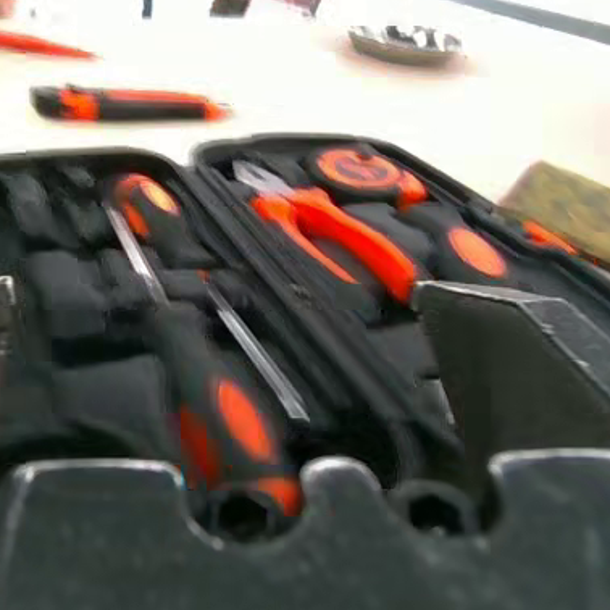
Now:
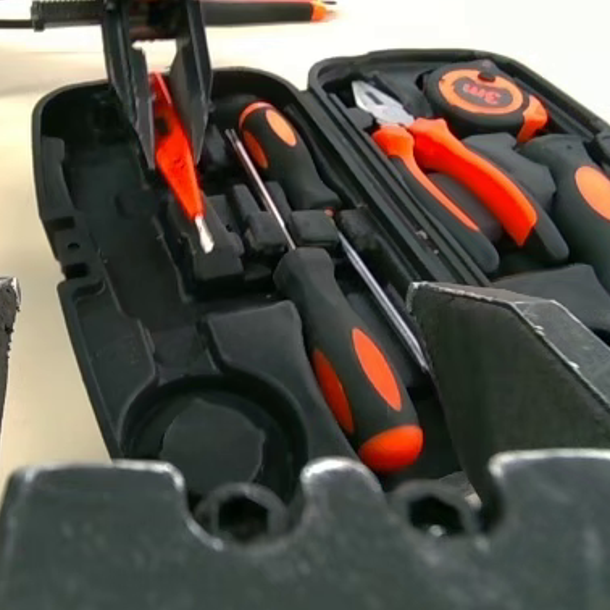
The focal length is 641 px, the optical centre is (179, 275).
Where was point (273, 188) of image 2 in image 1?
[146, 251]
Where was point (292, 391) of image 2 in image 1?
[149, 447]
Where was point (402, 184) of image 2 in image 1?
[280, 247]
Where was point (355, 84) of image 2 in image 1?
[236, 162]
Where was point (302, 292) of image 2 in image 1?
[169, 346]
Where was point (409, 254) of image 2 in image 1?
[286, 309]
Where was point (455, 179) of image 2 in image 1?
[336, 243]
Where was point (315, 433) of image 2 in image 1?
hidden
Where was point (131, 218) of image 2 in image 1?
out of view
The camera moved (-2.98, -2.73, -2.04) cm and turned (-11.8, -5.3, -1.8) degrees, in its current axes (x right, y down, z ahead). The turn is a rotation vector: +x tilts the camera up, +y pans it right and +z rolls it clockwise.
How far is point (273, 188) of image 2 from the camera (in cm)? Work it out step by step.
Match in image 1: (146, 251)
Lens distortion: small
With the camera's turn undone = (146, 251) rotated by (11.8, 5.3, 1.8) degrees = (208, 116)
Parallax in y = 116 - 188 = -72 px
Pixels from centre = 116 - 275 = -159 px
Depth = (focal length * move down - pixels from centre * move ahead) / parallax = (641 * (-2.73) - (-159) * (-2.04)) / (-72) = (-1749.93 - 324.36) / (-72) = -2074.29 / (-72) = 28.8 cm
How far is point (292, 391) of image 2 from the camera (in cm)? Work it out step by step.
Match in image 1: (149, 447)
Lens distortion: small
With the camera's turn undone = (149, 447) rotated by (11.8, 5.3, 1.8) degrees = (205, 311)
Parallax in x = 205 - 292 = -87 px
Pixels from centre = 205 - 179 = 26 px
Depth = (focal length * move right - pixels from centre * move ahead) / parallax = (641 * (-2.98) - 26 * (-2.04)) / (-87) = (-1910.18 - (-53.04)) / (-87) = -1857.14 / (-87) = 21.3 cm
